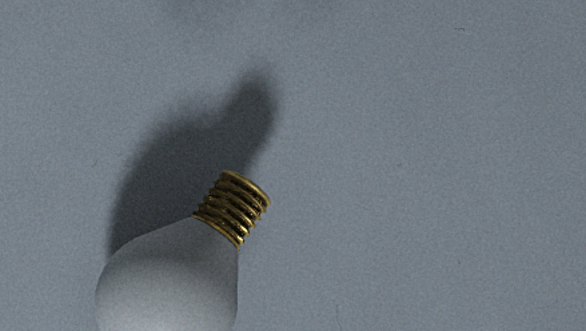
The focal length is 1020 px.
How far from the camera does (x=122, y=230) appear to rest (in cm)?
23.7

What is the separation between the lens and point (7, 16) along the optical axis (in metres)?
0.233

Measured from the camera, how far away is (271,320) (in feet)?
0.813

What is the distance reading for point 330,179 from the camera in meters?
0.258

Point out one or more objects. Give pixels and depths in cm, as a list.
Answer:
- bulb (180, 279): 21.0 cm

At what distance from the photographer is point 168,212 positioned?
9.51 inches

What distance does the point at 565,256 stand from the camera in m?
0.279

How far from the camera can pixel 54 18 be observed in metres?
0.237

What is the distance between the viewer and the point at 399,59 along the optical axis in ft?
0.880
